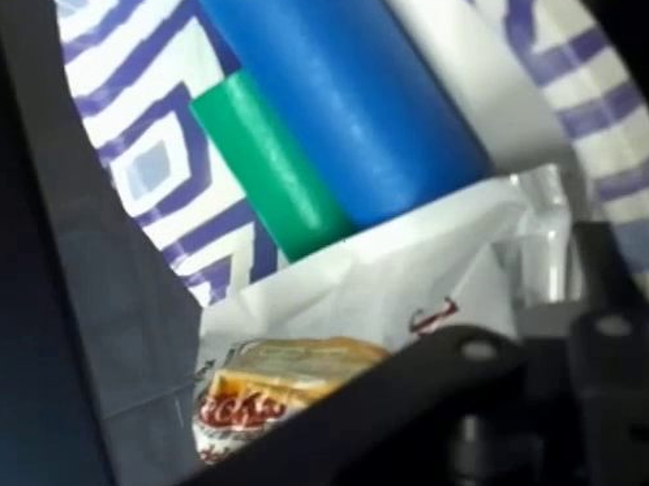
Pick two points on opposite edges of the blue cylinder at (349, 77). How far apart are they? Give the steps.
Real size ≈ 3.2 cm
Opposite edges: (283, 122), (410, 37)
Size in the image = √((410 - 283)² + (122 - 37)²) = 153 px
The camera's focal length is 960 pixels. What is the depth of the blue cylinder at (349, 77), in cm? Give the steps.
Distance from the camera = focal length × real size / size in the image = 960 × 3.2 / 153 = 20.1 cm
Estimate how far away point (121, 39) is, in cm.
21.5
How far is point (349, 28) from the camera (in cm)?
18.5
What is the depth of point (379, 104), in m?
0.186
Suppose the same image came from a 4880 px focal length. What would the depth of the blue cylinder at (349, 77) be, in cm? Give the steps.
Distance from the camera = focal length × real size / size in the image = 4880 × 3.2 / 153 = 102.1 cm
